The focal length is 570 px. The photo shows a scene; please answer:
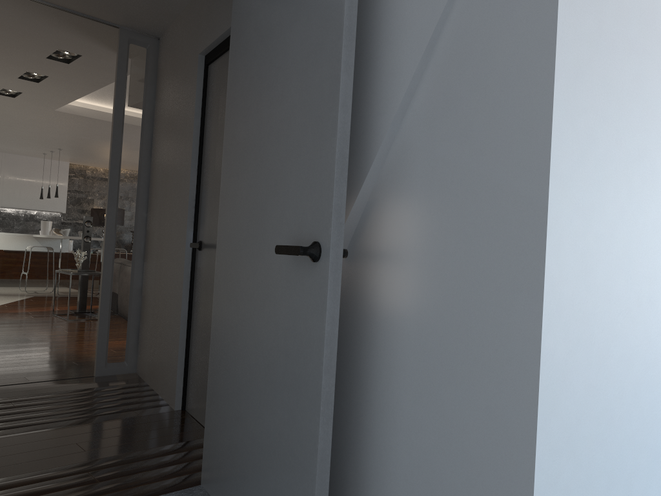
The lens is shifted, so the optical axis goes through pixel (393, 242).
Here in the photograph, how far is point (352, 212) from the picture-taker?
1.73 metres

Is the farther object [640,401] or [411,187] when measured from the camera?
[411,187]

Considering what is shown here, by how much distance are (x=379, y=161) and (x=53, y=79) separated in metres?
5.26

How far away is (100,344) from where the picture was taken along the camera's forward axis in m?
4.02

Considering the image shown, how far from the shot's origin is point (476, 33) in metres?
1.38

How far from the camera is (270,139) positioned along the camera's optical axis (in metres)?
1.93

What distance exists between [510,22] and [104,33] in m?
3.95

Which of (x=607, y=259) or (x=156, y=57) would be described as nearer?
(x=607, y=259)

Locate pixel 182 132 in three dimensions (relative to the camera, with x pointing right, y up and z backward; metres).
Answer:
(-1.32, 0.69, -3.55)

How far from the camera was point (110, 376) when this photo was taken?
4.05 meters

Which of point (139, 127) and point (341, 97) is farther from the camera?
point (139, 127)

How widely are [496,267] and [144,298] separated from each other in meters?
3.52

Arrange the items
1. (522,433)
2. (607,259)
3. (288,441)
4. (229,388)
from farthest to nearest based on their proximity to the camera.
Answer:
(229,388), (288,441), (607,259), (522,433)

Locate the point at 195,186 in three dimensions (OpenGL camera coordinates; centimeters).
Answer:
(-116, 33, -336)

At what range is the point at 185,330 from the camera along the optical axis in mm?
3334

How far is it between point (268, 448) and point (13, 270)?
10967 mm

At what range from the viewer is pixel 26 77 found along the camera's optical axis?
562 centimetres

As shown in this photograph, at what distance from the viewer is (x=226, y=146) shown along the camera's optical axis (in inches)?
90.0

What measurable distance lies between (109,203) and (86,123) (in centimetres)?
423

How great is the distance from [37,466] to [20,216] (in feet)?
34.9

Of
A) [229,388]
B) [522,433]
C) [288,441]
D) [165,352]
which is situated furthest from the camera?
[165,352]

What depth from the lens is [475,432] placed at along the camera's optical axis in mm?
1301

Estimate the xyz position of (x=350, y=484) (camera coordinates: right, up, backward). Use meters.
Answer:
(-0.13, -0.73, -1.72)
